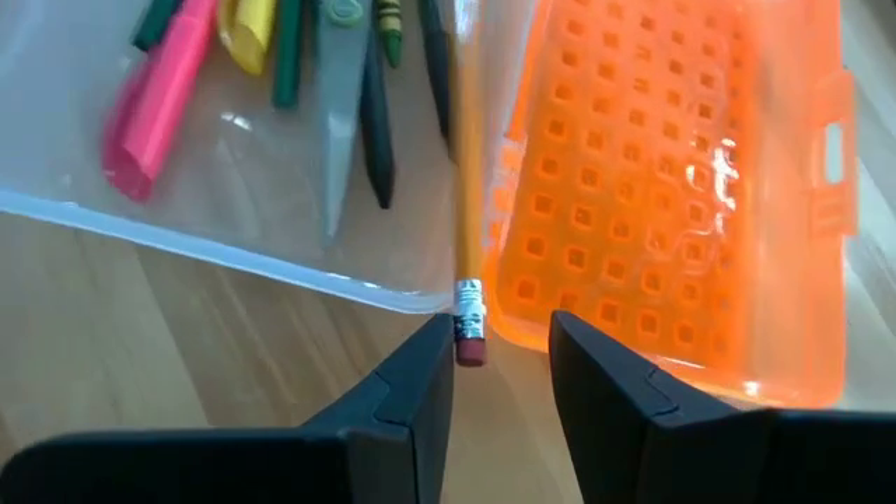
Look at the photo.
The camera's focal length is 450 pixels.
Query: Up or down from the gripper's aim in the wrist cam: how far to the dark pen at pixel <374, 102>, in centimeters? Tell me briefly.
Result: I'd say 5.0 cm up.
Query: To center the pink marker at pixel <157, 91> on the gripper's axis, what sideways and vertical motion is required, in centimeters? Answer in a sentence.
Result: The offset is 10.5 cm to the left and 5.4 cm up.
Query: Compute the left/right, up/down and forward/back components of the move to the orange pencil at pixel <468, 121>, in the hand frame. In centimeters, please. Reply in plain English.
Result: To get to the orange pencil at pixel <468, 121>: 0.7 cm to the left, 4.4 cm up and 6.6 cm forward.
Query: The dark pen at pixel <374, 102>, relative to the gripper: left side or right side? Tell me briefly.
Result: The answer is left.
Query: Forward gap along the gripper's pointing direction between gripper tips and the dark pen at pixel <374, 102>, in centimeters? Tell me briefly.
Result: Roughly 7.0 cm ahead of the tips.
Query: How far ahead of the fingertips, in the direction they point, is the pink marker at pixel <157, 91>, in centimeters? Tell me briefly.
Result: 5.5 cm more.
